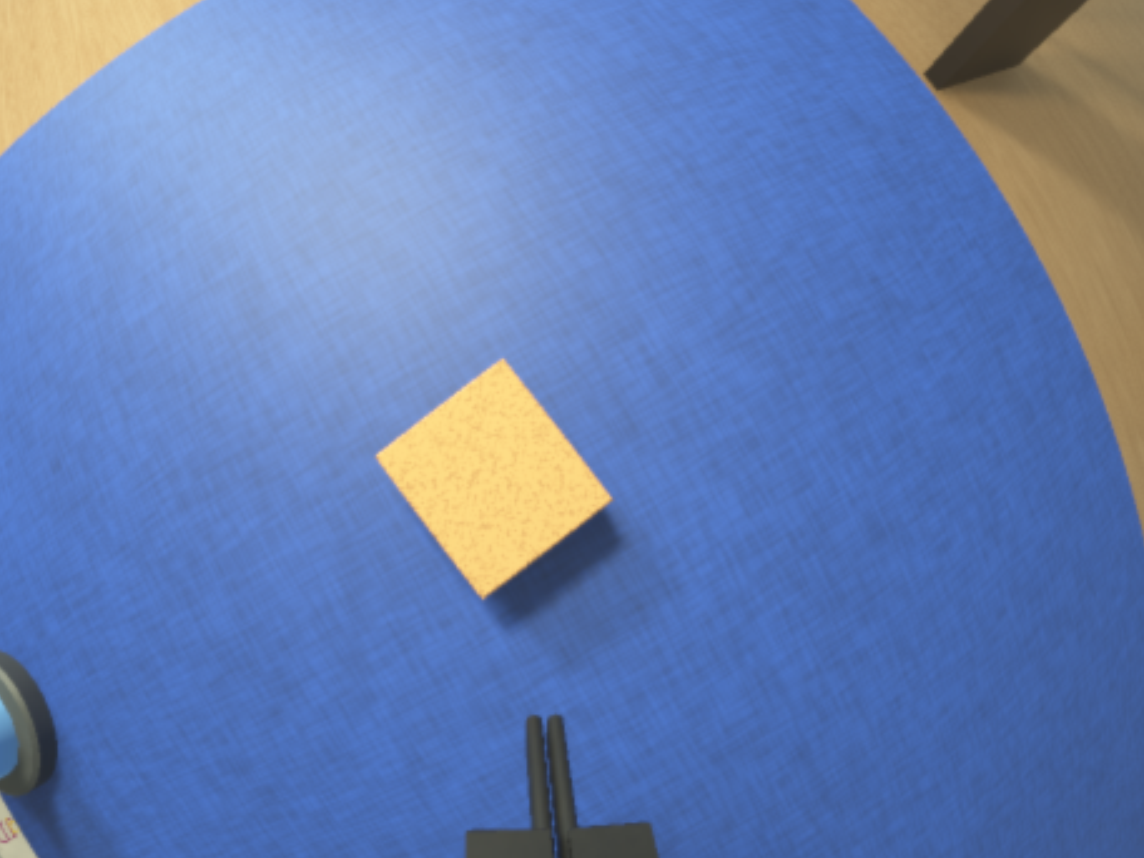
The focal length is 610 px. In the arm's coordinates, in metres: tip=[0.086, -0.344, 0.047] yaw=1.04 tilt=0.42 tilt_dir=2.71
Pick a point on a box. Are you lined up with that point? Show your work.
Box: at (492, 477)
Where the gripper would land: (532, 611)
Gap right in the picture ≈ -0.015 m
Gap up in the picture ≈ 0.056 m
Picture right, in the arm's axes = (cos(yaw), sin(yaw)) = (cos(1.04), sin(1.04)) = (0.506, 0.862)
Picture up, in the arm's axes = (-sin(yaw), cos(yaw)) = (-0.862, 0.506)
Move = gap right · picture right + gap up · picture up = -0.015 · (0.506, 0.862) + 0.056 · (-0.862, 0.506) = (-0.056, 0.015) m
New position = tip + move = (0.086, -0.344) + (-0.056, 0.015) = (0.030, -0.329) m
Length of the move = √((-0.056)² + 0.015²) = 0.058 m
Lined up (within 0.02 m)? 0.058 ≥ 0.02, so no
